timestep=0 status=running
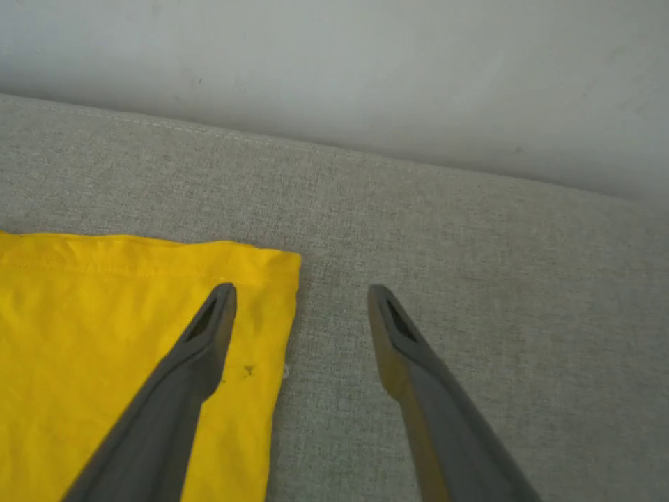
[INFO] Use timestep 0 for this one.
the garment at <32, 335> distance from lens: 16 cm.
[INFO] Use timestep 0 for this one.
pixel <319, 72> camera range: 23 cm.
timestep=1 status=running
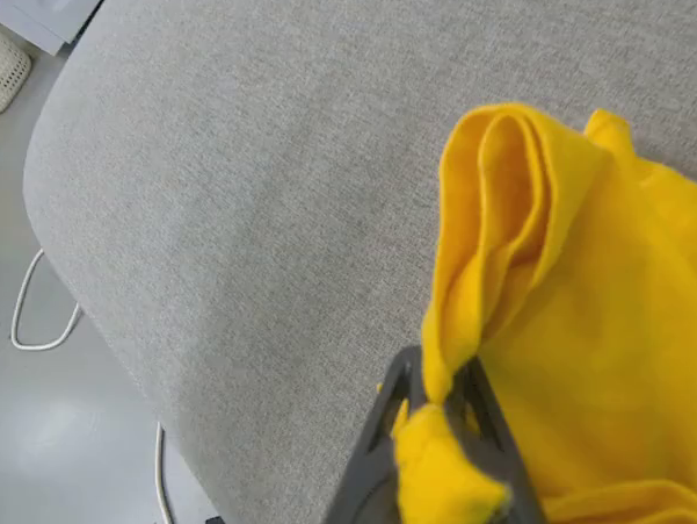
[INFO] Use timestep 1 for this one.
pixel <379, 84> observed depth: 24 cm.
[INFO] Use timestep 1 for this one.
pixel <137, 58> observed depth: 41 cm.
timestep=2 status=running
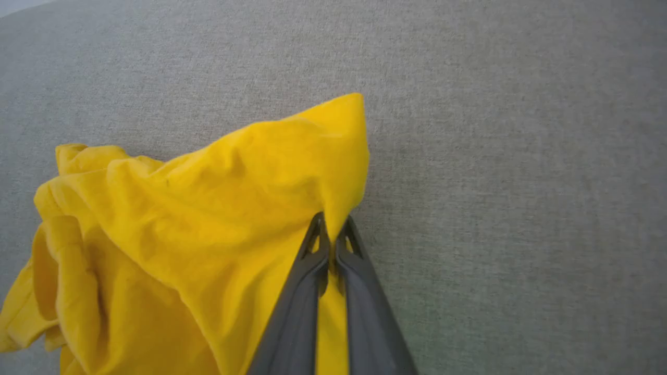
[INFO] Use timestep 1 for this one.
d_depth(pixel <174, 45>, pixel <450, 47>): 15 cm.
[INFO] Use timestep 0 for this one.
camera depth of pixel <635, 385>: 20 cm.
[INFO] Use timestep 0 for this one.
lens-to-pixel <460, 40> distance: 21 cm.
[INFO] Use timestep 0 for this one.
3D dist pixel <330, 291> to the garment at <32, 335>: 16 cm.
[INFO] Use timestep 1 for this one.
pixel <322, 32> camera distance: 28 cm.
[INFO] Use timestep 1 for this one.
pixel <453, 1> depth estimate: 23 cm.
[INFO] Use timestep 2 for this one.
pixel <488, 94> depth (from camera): 16 cm.
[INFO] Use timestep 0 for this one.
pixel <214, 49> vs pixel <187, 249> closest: Pixel <187, 249>.
